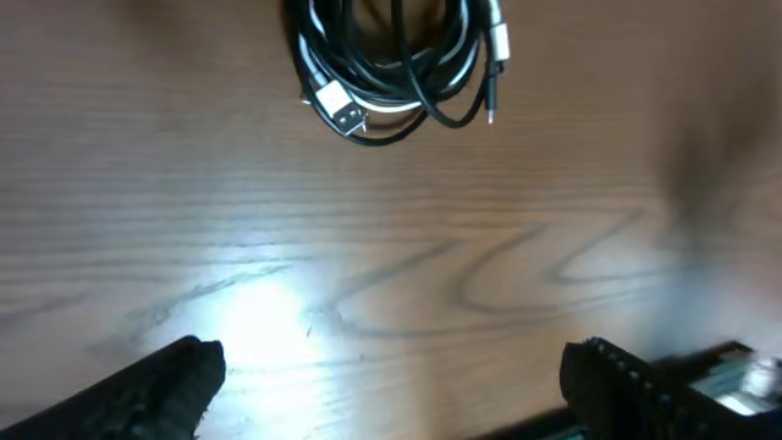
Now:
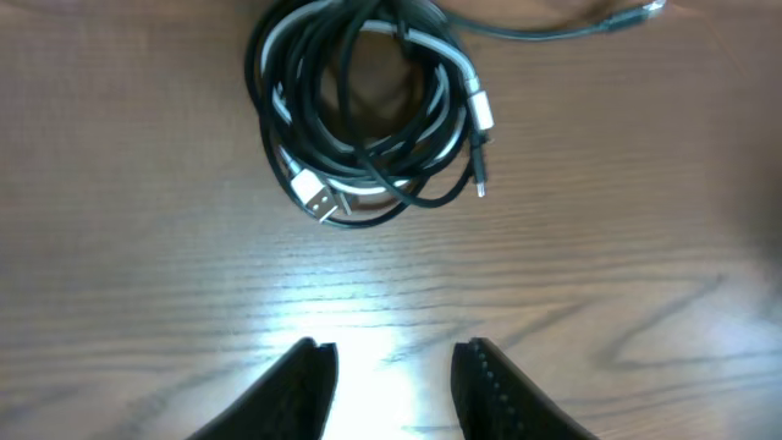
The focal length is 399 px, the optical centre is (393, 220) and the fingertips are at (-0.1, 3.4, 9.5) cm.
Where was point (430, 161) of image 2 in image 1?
[445, 87]
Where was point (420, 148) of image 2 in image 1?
[438, 73]
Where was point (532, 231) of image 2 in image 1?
[510, 163]
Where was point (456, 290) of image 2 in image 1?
[444, 211]
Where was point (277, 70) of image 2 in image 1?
out of view
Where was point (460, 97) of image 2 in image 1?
[482, 26]
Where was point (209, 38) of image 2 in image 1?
out of view
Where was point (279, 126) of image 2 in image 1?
[317, 35]
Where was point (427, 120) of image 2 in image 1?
[446, 46]
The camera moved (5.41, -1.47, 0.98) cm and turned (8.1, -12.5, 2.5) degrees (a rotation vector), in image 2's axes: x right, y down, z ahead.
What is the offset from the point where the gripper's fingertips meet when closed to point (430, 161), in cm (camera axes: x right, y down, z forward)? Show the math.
Same point in image 1: (445, 87)
Lens distortion: small
With the camera's turn undone = (445, 87) rotated by (-8.1, 12.5, -2.5) degrees = (529, 138)
Shift in x = 529 − 430 = 99 px
Pixels from centre = 529 − 393 = 136 px
Depth = (focal length × move right − pixels from centre × move ahead) ÷ shift = (399 × 5.41 − 136 × 0.98) ÷ 99 = (2158.59 − 133.28) ÷ 99 = 2025.31 ÷ 99 = 20.5 cm
Right of the camera = (x − centre x) × depth ÷ focal length = (430 − 393) × 20.5 ÷ 399 = 1.9 cm
Down from the camera = (y − centre y) × depth ÷ focal length = (161 − 220) × 20.5 ÷ 399 = -3.0 cm
Offset = (right, down, depth) − fingertips = (1.9, -3.0, 20.5) − (-0.1, 3.4, 9.5) = (2.0, -6.4, 11.0) cm
Would closing now pinch that exact spot? no
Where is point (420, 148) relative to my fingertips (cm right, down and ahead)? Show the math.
Same point in image 1: (438, 73)
Lens distortion: small
With the camera's turn undone = (438, 73) rotated by (-8.1, 12.5, -2.5) degrees = (521, 125)
Shift in x = 521 − 420 = 101 px
Pixels from centre = 521 − 393 = 128 px
Depth = (focal length × move right − pixels from centre × move ahead) ÷ shift = (399 × 5.41 − 128 × 0.98) ÷ 101 = (2158.59 − 125.44) ÷ 101 = 2033.15 ÷ 101 = 20.1 cm
Right of the camera = (x − centre x) × depth ÷ focal length = (420 − 393) × 20.1 ÷ 399 = 1.4 cm
Down from the camera = (y − centre y) × depth ÷ focal length = (148 − 220) × 20.1 ÷ 399 = -3.6 cm
Offset = (right, down, depth) − fingertips = (1.4, -3.6, 20.1) − (-0.1, 3.4, 9.5) = (1.5, -7.0, 10.6) cm
Would closing now pinch that exact spot? no
